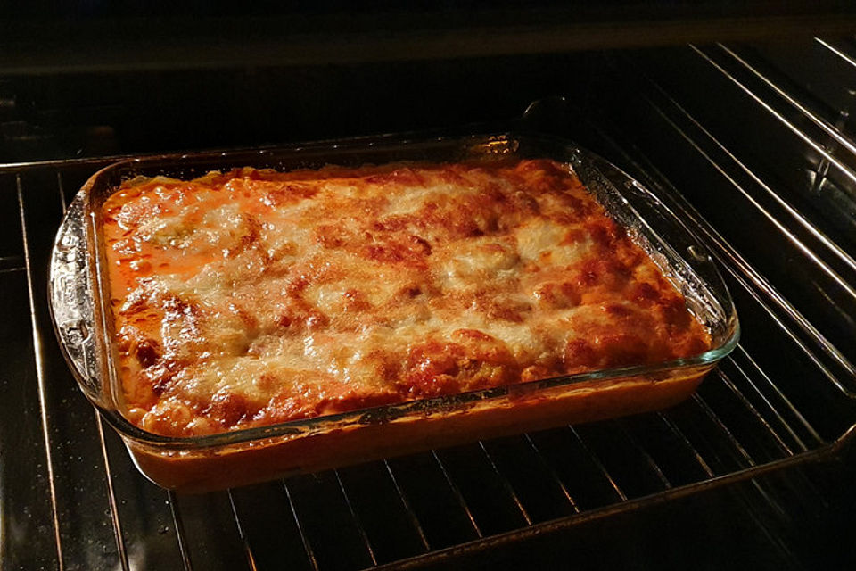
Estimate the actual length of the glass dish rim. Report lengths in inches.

13.4

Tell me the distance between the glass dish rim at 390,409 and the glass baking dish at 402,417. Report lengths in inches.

0.4

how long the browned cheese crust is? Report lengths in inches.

12.5

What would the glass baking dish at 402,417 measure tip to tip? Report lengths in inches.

14.3

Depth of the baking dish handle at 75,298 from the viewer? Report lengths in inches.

25.9

